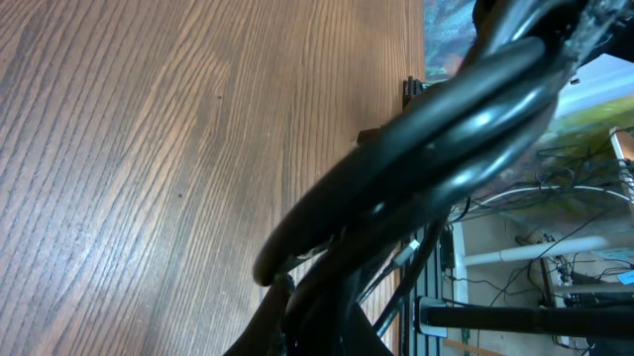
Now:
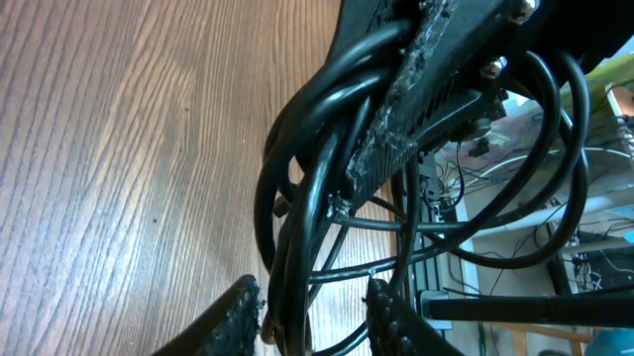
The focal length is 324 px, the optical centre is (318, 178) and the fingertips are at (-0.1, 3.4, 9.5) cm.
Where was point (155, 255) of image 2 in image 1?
[176, 227]
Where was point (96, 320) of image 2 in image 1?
[118, 280]
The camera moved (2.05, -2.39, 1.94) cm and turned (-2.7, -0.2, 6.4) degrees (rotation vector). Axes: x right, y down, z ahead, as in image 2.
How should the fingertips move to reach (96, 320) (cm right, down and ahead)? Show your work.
In image 1: (118, 280)
Lens distortion: small
Corrected for the turn = (118, 280) rotated by (2.7, 0.2, -6.4) degrees = (134, 284)
Shift in x = 134 - 96 = 38 px
Pixels from centre = 134 - 318 = -184 px
Depth = (focal length × move right - pixels from centre × move ahead) / shift = (324 × 2.05 - (-184) × 1.94) / 38 = (664.2 - (-356.96)) / 38 = 1021.16 / 38 = 26.9 cm
Right of the camera ≈ -18.7 cm
Down from the camera ≈ 12.0 cm
From the fingertips = (right, down, depth) - fingertips = (-18.7, 12.0, 26.9) - (-0.1, 3.4, 9.5) = (-18.6, 8.6, 17.4) cm
Between the fingers? no
